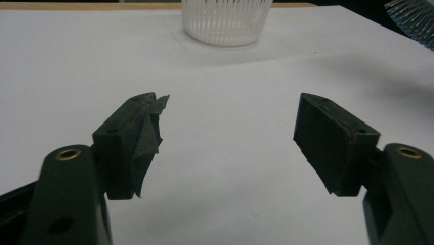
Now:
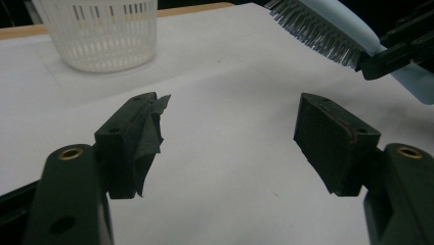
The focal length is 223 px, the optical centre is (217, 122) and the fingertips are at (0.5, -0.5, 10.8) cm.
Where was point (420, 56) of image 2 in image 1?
out of view
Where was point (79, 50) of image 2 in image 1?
[198, 25]
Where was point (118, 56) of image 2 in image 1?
[229, 34]
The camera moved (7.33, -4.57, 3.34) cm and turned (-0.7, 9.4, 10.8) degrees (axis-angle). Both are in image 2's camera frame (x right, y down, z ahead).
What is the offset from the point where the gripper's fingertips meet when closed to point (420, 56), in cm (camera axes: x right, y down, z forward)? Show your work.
Same point in image 1: out of view, so can't triangulate
Depth ≈ 20.8 cm
Right of the camera ≈ 19.1 cm
Down from the camera ≈ -6.2 cm
From the fingertips = (right, down, depth) − fingertips = (19.1, -6.2, 20.8) − (0.5, -0.5, 10.8) = (18.6, -5.7, 10.0) cm
Between the fingers? no
